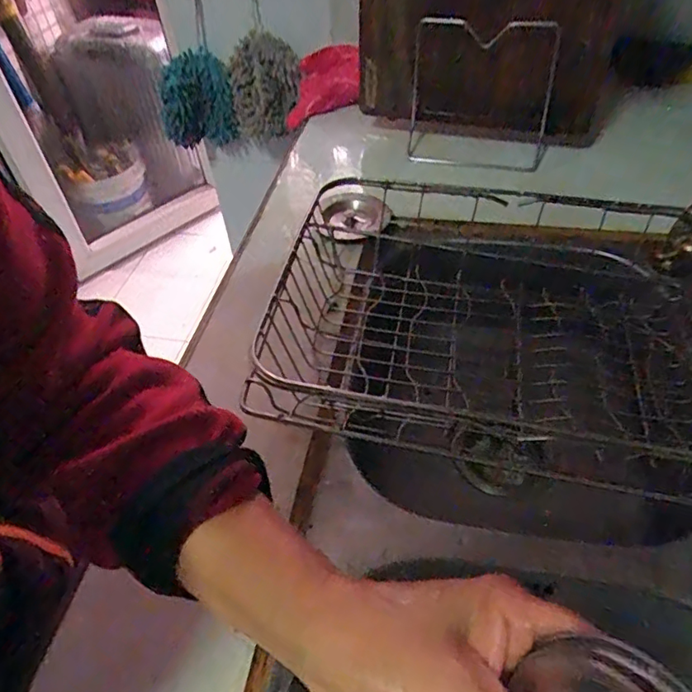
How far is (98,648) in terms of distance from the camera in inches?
12.09

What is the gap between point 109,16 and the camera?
171.5cm

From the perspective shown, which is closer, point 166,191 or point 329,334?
point 329,334

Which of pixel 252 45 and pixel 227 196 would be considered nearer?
pixel 252 45

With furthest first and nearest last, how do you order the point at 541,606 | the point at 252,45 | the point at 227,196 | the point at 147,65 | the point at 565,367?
the point at 147,65 → the point at 227,196 → the point at 252,45 → the point at 565,367 → the point at 541,606

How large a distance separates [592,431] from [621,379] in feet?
0.180

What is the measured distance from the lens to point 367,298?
505 millimetres

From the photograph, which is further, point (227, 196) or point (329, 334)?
point (227, 196)

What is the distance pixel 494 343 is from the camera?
1.528 feet

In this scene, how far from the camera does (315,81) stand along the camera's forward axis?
2.674 ft

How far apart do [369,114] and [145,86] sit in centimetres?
130.2

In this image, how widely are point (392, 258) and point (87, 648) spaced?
385mm

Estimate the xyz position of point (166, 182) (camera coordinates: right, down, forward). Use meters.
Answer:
(-0.610, -0.554, 1.849)

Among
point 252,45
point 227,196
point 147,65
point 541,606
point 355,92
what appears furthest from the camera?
point 147,65

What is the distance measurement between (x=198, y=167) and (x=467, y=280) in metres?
1.547

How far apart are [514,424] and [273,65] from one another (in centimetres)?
74.1

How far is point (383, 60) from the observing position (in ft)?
2.121

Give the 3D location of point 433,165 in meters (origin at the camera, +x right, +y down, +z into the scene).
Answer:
(0.106, -0.218, 0.659)

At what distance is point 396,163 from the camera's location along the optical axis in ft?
2.351

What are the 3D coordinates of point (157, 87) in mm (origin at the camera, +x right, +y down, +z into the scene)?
(-585, -803, 1688)

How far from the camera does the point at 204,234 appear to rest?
182.9cm

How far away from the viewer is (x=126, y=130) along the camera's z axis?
1.761m

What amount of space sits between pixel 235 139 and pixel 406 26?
1.679 ft
